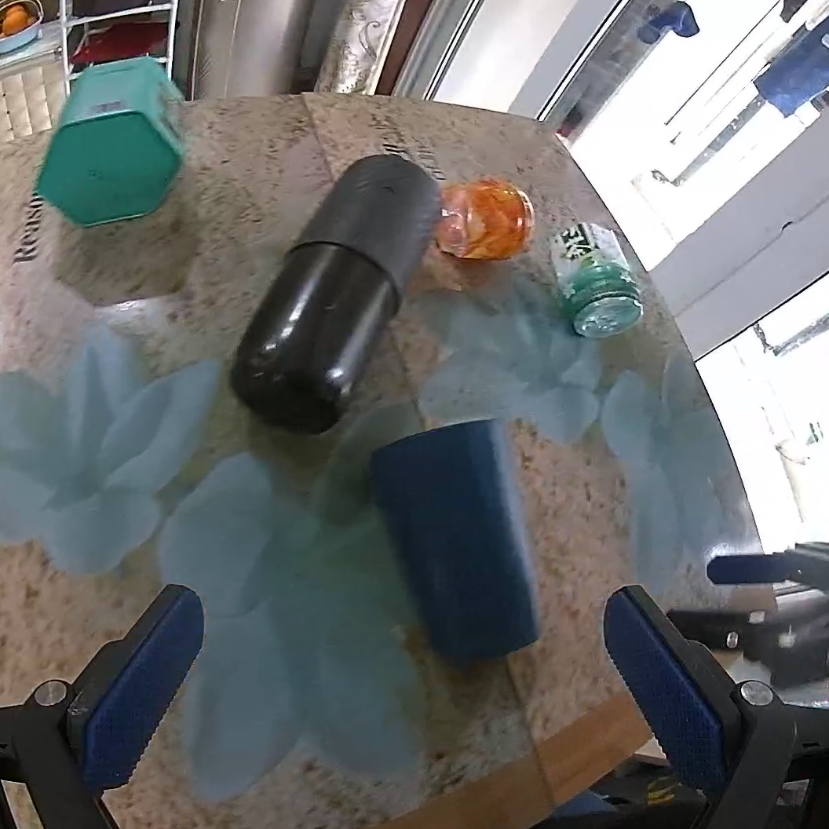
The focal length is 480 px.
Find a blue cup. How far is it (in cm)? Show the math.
Location: (454, 535)
Edge pixels: (399, 564), (524, 526)
Span in pixels = sqrt((524 - 399)^2 + (564 - 526)^2) = 131 px
Real span ≈ 6.8 cm
Depth = focal length * real span / span in pixels = 480 * 6.8 / 131 = 24.9 cm
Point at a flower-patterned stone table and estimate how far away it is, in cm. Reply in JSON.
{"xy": [53, 598], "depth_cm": 19.9}
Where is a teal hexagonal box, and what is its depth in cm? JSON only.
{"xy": [112, 158], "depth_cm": 22.5}
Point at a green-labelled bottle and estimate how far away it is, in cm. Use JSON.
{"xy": [603, 280], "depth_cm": 33.3}
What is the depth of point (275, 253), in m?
0.312
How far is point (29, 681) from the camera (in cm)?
17.8
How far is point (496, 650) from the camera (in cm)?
22.7
